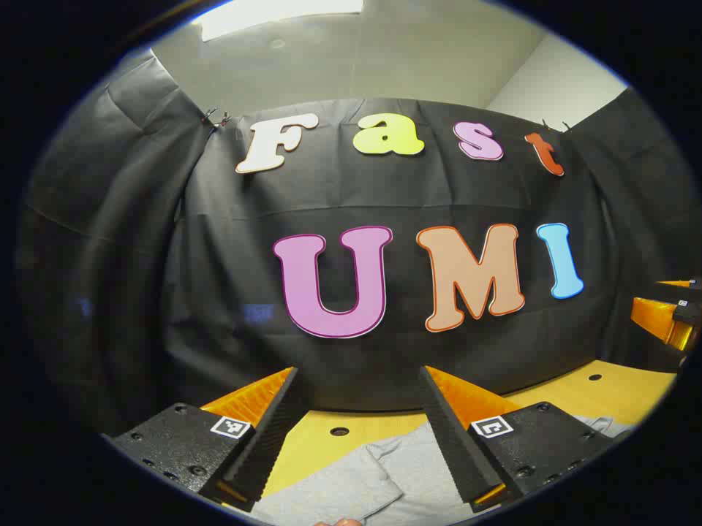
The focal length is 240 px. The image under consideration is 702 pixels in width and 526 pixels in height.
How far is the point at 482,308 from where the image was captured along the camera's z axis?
1.901 feet

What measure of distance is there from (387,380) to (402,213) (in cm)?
53.1

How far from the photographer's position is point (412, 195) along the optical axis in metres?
0.643

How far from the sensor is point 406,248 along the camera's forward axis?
60.7 centimetres

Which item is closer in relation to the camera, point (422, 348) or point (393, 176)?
point (422, 348)

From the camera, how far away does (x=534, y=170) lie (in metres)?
0.646

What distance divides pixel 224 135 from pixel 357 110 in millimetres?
568

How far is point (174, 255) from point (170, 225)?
0.111m

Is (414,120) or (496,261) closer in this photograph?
(496,261)

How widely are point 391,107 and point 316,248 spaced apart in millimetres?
775

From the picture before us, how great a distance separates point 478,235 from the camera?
609 millimetres

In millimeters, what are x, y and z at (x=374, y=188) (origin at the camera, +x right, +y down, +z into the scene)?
(68, -250, 653)

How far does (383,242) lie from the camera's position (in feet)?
1.892

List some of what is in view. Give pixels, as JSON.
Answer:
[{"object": "table", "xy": [573, 398]}]

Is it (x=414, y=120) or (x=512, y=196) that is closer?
(x=512, y=196)

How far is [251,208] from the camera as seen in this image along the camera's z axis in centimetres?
64.4

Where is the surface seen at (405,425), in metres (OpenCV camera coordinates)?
(0.141, 0.497, 0.473)

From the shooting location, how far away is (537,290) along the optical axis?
55.7 centimetres
